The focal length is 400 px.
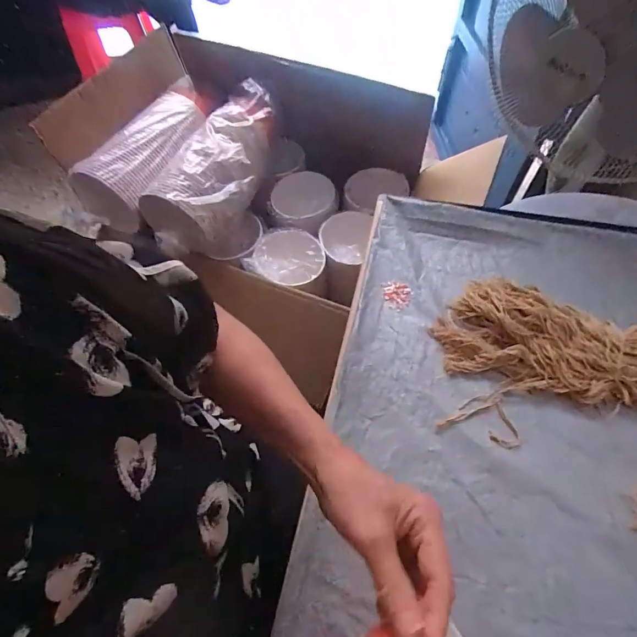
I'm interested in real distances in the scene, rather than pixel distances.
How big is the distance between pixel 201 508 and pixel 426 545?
162 mm

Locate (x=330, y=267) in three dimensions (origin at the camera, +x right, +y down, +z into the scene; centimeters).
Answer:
(2.7, -11.5, 91.0)

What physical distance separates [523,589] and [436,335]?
31.7 centimetres

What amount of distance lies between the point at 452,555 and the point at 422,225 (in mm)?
493

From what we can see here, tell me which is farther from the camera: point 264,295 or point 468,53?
point 468,53

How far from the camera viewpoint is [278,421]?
1.187 ft

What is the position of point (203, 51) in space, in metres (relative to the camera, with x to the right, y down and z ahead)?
(-0.281, -0.655, 0.985)

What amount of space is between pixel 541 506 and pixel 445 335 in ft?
0.788

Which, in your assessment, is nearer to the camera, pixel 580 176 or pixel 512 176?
pixel 580 176

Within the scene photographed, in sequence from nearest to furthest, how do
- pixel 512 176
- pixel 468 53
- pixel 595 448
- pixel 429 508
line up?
pixel 429 508 → pixel 595 448 → pixel 512 176 → pixel 468 53

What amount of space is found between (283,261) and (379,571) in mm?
732

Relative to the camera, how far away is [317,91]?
0.997m

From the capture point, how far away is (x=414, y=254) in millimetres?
669

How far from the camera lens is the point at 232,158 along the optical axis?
869 mm

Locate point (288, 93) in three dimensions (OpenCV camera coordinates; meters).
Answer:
(-0.077, -0.576, 1.029)

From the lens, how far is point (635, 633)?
1.372 feet

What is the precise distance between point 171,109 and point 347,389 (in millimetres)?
774

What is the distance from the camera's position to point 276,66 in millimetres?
949

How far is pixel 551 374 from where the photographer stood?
0.542 metres

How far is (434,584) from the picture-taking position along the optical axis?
26.8 cm

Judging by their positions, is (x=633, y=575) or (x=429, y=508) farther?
(x=633, y=575)

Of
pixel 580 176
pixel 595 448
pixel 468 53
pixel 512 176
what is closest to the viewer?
pixel 595 448

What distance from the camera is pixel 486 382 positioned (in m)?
0.558
